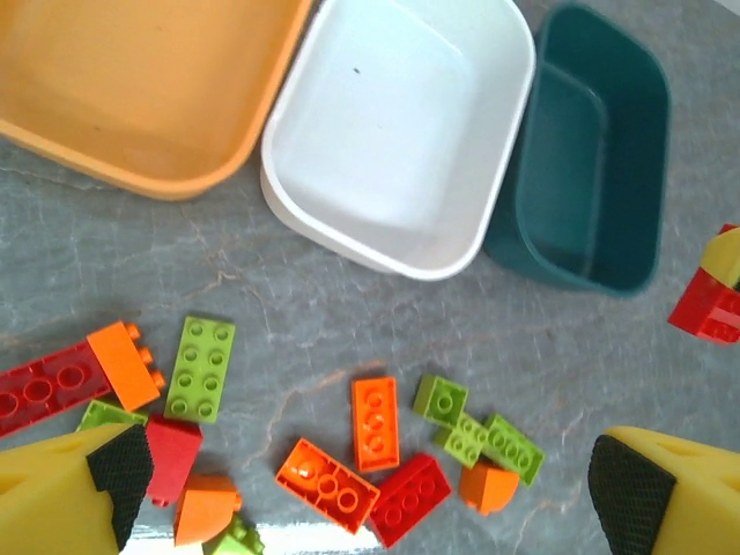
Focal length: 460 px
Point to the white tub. (x=393, y=127)
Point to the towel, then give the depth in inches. not in this picture
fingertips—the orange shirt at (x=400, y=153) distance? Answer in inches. not in frame
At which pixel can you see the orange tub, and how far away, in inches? (x=139, y=81), 11.7 inches
